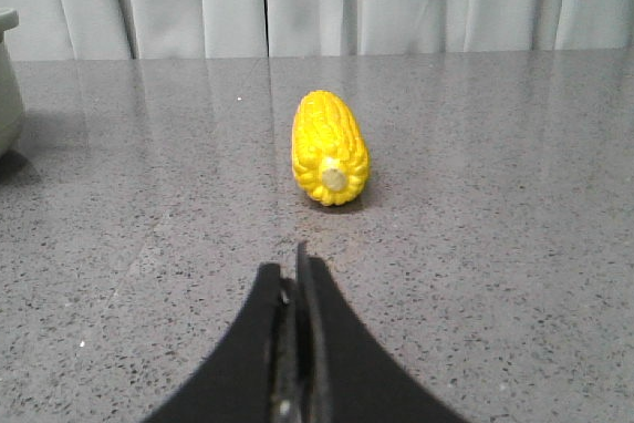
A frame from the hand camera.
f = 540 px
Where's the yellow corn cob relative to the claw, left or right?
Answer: right
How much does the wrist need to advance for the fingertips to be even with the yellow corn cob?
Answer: 219 millimetres
